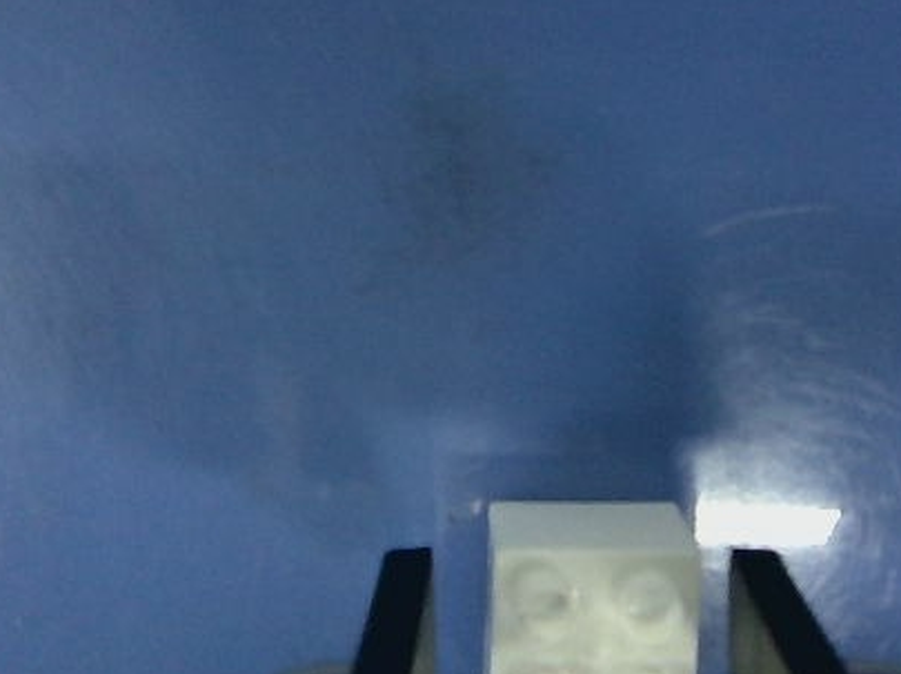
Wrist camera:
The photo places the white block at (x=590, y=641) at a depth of one hundred fifty-eight millimetres.
